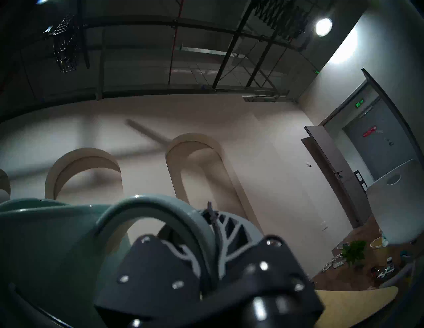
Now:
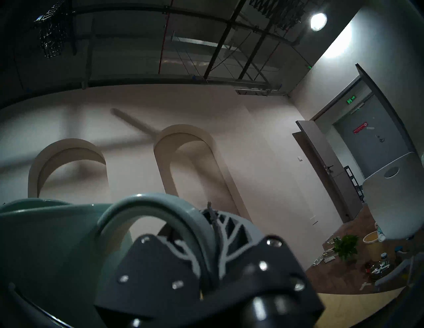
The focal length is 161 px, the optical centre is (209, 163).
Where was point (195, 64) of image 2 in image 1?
[204, 73]
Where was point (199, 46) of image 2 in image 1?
[207, 55]
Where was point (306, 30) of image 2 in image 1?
[312, 36]
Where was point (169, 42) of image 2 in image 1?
[178, 52]
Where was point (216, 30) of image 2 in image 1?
[223, 40]
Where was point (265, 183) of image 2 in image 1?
[273, 189]
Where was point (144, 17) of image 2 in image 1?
[153, 28]
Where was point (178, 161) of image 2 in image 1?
[189, 168]
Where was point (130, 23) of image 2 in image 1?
[140, 34]
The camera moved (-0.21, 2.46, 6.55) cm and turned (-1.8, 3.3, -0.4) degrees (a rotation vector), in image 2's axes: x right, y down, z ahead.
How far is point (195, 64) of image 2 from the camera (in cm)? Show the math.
Match in image 1: (204, 73)
Lens distortion: small
Corrected for the turn = (204, 73) rotated by (1.8, -3.3, 0.4) degrees = (195, 66)
Parallax in y = 66 - 64 = 2 px, too small to triangulate
Depth ≈ 354.7 cm
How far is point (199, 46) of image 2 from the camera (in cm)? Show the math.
Match in image 1: (207, 55)
Lens distortion: too large to triangulate
Depth ≈ 356.6 cm
